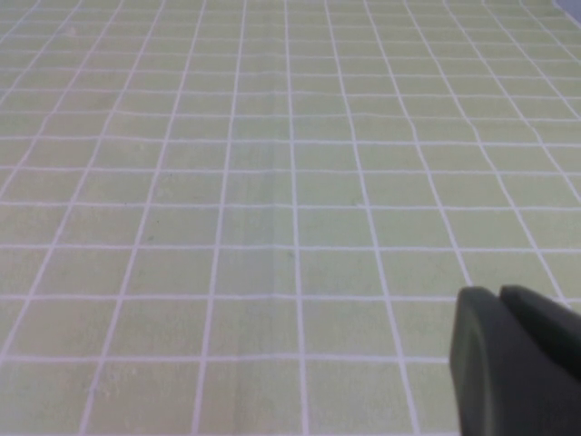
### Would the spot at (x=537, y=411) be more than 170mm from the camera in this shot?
no

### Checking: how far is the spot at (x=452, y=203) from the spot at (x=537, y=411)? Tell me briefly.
Around 326mm, point to point.

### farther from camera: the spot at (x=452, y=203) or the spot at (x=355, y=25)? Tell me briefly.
The spot at (x=355, y=25) is more distant.

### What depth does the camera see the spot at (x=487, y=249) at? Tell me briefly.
I'd estimate 351mm.

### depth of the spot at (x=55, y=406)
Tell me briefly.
Somewhere near 252mm.

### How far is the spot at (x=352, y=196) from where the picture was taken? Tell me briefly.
It's 383mm away.

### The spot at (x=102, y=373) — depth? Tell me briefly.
That's 266mm.

